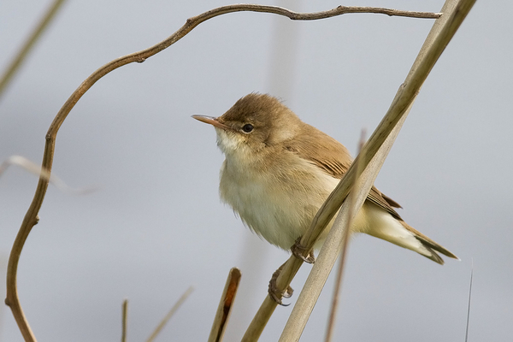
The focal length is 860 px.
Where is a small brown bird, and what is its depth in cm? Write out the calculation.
Pixel: (295, 178)
Edges: (192, 116), (441, 262)
Size in pixels = √((441 − 192)² + (262 − 116)²) = 289 px
True size ≈ 11.8 cm
Distance from the camera = focal length × true size ÷ size in pixels = 860 × 11.8 ÷ 289 = 35.1 cm
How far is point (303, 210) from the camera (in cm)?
33.2
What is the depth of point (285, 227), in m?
0.337
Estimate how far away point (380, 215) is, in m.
0.367
